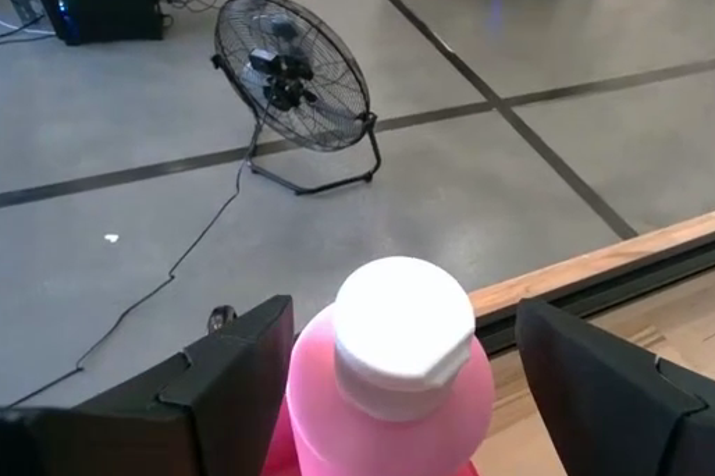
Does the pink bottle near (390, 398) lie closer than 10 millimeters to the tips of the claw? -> No
